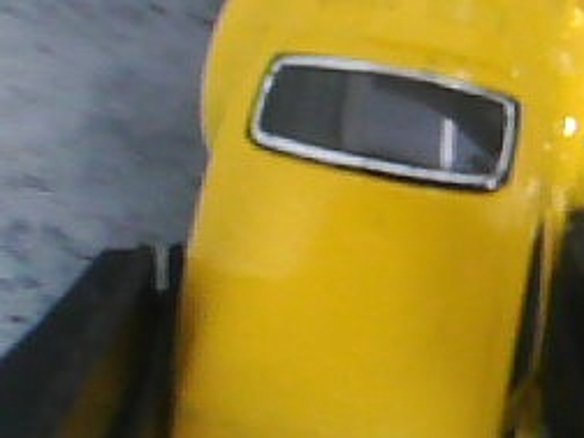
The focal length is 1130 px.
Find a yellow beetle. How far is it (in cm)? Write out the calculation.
Position in the image: (411, 77)
Edges: (186, 265), (545, 308)
Span in the image = sqrt((545 - 186)^2 + (308 - 265)^2) = 362 px
True span ≈ 3.4 cm
Distance = focal length * true span / span in the image = 1130 * 3.4 / 362 = 10.6 cm
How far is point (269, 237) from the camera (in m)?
0.103
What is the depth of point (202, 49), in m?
0.157
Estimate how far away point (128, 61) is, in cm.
16.1
